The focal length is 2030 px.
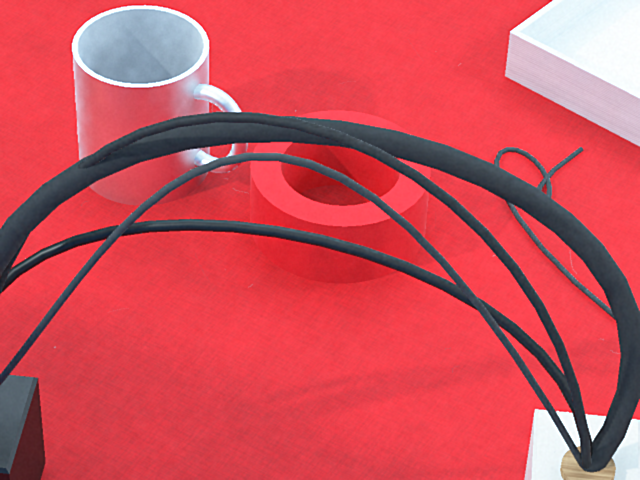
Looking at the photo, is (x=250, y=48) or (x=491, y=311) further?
(x=250, y=48)

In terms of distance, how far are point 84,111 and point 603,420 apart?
0.407m

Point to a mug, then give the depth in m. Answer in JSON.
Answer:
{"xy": [131, 107], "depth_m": 1.265}

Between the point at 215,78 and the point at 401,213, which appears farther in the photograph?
the point at 215,78

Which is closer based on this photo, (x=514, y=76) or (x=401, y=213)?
(x=401, y=213)

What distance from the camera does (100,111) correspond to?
1276 mm

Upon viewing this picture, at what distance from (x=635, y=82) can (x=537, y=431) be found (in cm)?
42.7

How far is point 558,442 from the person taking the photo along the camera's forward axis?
42.07 inches

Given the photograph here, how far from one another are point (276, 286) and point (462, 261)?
0.397 feet

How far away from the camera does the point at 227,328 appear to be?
1238mm

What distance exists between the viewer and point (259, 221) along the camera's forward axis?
127.7 cm

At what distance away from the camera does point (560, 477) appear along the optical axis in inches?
41.36

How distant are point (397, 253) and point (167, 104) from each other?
17.2 cm

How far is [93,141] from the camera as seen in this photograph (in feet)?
4.261

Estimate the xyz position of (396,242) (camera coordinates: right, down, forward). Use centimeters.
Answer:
(4.8, 0.2, 126.4)

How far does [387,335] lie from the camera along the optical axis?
4.060ft

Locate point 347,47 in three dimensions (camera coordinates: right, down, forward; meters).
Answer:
(0.020, -0.138, 1.454)

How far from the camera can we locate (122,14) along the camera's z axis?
4.317 feet
